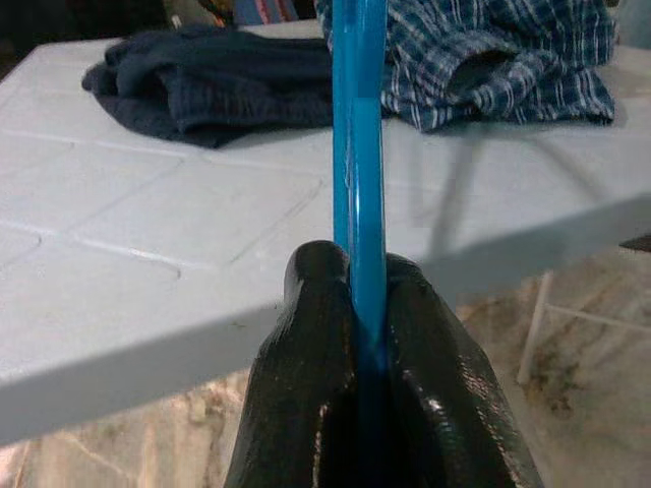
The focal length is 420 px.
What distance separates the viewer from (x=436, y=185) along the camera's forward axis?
0.855 feet

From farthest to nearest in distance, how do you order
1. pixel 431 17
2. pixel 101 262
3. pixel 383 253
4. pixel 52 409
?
pixel 431 17
pixel 101 262
pixel 52 409
pixel 383 253

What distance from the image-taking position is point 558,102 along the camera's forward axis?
32.0 cm

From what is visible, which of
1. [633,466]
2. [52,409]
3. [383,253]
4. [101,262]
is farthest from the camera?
[633,466]

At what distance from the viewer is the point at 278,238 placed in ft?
0.733

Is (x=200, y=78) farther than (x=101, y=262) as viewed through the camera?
Yes

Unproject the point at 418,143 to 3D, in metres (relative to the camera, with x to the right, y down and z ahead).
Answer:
(0.068, -0.076, 0.310)

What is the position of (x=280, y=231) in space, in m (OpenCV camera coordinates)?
(-0.027, -0.007, 0.230)

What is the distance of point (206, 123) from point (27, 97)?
292 mm

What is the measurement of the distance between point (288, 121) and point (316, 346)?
0.993 ft

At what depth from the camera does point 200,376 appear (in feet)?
0.619

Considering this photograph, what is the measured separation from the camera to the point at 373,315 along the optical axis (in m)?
0.070

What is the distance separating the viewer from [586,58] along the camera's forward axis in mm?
339

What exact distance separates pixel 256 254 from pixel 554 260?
0.545ft

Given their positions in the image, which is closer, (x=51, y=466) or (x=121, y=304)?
(x=121, y=304)

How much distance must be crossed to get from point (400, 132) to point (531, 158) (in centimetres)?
9.9

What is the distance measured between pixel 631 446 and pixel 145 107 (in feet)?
3.532

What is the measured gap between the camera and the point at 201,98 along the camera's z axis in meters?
0.325

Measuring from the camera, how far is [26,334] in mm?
175

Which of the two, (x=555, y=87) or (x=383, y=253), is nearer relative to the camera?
(x=383, y=253)

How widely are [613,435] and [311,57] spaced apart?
3.225ft

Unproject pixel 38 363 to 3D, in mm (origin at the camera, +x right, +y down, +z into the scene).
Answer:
(-115, 47, 163)

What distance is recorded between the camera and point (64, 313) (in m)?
0.185
